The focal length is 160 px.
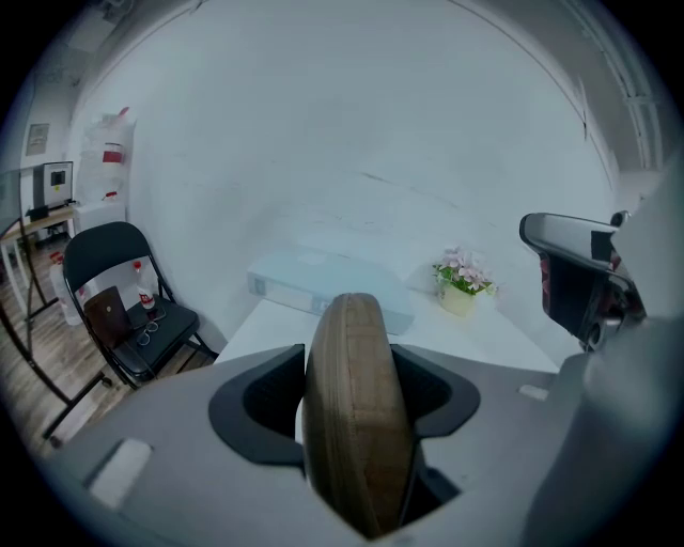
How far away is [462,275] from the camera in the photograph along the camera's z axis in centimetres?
38.9

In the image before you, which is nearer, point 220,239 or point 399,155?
point 399,155

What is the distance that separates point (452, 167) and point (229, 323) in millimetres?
1028

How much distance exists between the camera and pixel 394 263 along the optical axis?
505 millimetres

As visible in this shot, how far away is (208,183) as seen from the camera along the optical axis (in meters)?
0.413

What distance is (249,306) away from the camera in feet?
1.885

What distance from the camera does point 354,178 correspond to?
418 millimetres

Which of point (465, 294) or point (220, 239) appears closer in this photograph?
point (465, 294)

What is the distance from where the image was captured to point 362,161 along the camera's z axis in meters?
0.400

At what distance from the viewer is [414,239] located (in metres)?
0.477

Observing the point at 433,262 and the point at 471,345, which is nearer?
the point at 471,345

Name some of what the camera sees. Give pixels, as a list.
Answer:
- case [355, 407]

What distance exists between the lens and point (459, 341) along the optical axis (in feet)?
1.105

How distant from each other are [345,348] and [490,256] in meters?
0.695

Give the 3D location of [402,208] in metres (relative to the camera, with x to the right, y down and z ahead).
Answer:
(0.173, -0.187, 0.445)

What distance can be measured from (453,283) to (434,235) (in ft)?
0.534

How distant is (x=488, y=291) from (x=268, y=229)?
699 millimetres

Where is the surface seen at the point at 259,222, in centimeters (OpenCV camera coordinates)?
(-26.7, -15.5, 46.4)
